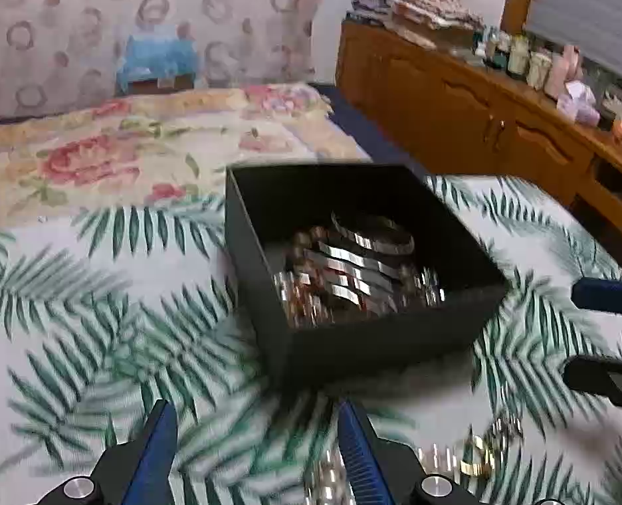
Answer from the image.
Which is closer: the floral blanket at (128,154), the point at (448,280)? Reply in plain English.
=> The nearer one is the point at (448,280).
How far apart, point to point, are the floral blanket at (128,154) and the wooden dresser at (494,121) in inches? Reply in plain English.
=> I'd say 48.3 inches.
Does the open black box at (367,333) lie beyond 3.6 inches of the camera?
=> Yes.
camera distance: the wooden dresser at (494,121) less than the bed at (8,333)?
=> No.
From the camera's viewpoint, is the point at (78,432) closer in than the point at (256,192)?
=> Yes.
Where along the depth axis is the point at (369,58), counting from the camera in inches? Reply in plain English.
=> I'd estimate 75.7 inches.
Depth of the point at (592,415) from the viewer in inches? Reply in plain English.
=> Around 8.4 inches.
